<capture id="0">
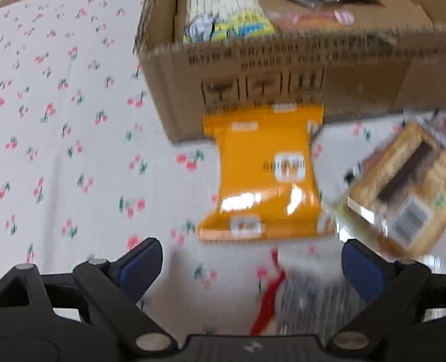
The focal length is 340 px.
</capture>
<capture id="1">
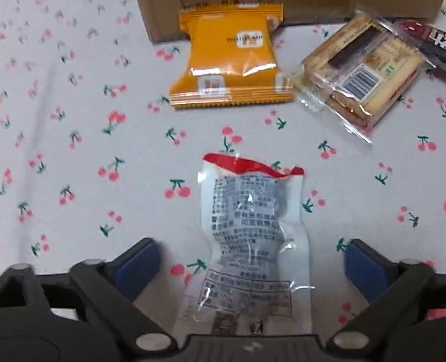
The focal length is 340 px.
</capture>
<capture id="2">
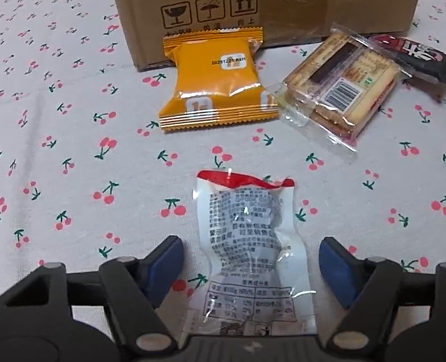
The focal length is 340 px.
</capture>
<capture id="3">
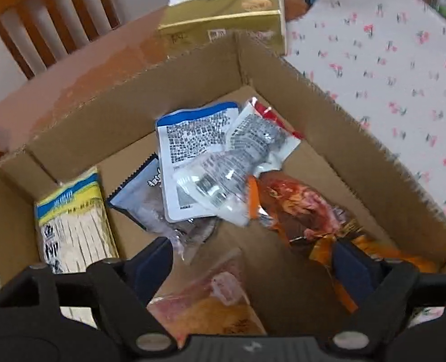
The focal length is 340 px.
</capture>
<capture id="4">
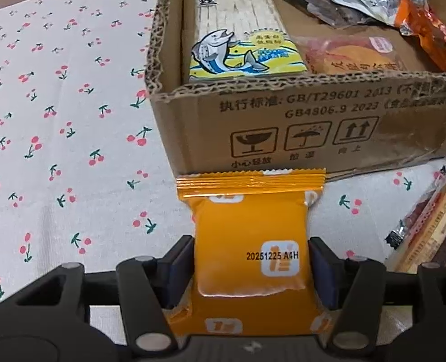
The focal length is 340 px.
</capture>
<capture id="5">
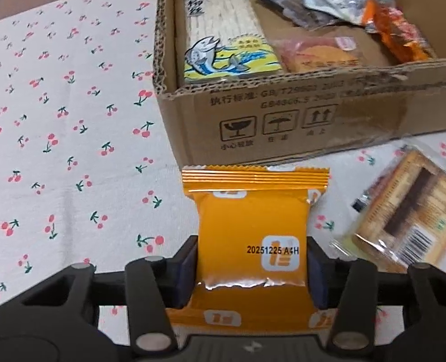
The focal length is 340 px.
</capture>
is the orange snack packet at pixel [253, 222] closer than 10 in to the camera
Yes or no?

yes

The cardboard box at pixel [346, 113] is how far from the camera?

The cardboard box at pixel [346, 113] sits about 7.4 in away.

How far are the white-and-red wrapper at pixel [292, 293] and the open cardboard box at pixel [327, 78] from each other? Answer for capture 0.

Somewhere around 4.7 in.

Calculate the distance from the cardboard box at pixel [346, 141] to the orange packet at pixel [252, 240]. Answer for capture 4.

Roughly 2.6 in.

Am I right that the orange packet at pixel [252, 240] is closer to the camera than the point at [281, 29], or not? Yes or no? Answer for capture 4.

yes

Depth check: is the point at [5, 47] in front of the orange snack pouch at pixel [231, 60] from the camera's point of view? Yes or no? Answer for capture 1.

no

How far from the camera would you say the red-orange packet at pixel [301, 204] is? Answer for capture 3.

About 8.0 in from the camera.

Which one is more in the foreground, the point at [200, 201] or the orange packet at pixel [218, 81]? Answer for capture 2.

Pretty sure it's the point at [200, 201].

